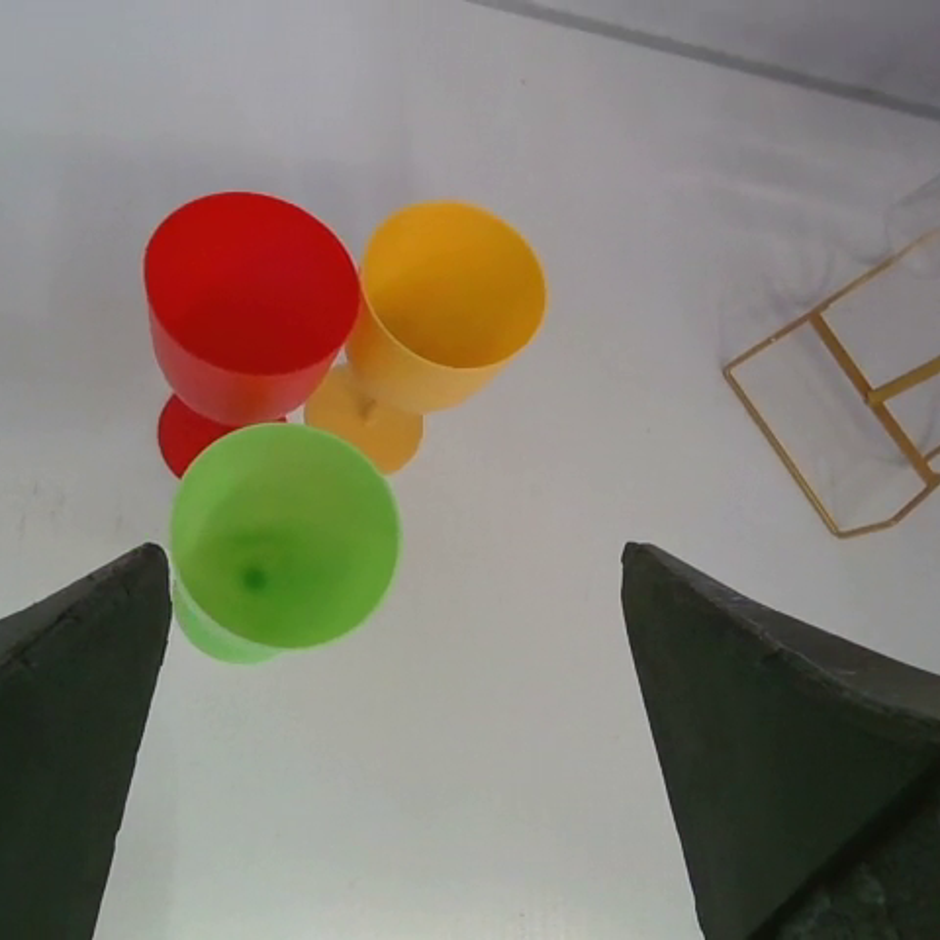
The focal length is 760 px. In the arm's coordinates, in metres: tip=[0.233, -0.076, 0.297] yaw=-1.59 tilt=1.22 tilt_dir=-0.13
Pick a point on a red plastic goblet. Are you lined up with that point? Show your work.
Red plastic goblet: at (253, 284)
Where the gripper would land if lowered vertically: (251, 671)
Error right in the picture: about -0.020 m
Error up in the picture: about 0.160 m
Picture right, in the arm's axes = (cos(yaw), sin(yaw)) = (cos(-1.59), sin(-1.59)) = (-0.019, -1.000)
Picture up, in the arm's axes = (-sin(yaw), cos(yaw)) = (1.000, -0.019)
Move = error right * picture right + error up * picture up = -0.020 * (-0.019, -1.000) + 0.160 * (1.000, -0.019) = (0.160, 0.017) m
Goal = tip + move = (0.233, -0.076) + (0.160, 0.017) = (0.393, -0.059) m
Length of the move = sqrt(0.160^2 + 0.017^2) = 0.161 m
Lined up (within 0.02 m)? 0.161 >= 0.02, so no
